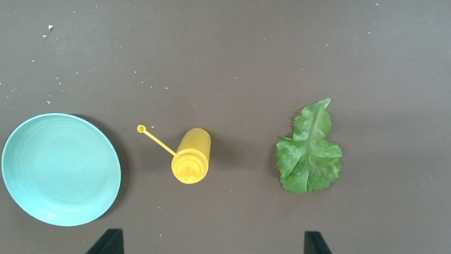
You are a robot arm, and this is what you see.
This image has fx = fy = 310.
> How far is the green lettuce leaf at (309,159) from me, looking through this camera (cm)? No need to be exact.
Roughly 53 centimetres from the viewpoint.
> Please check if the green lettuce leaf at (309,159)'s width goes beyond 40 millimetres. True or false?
true
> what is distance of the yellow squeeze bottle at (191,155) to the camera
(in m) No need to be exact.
Looks like 0.39 metres.
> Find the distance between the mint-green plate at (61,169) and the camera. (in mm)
That's 536 millimetres.
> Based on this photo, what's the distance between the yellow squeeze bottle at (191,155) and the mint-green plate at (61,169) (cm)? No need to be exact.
Straight line: 29 centimetres.
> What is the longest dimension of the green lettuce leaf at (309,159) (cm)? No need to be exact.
Somewhere around 14 centimetres.
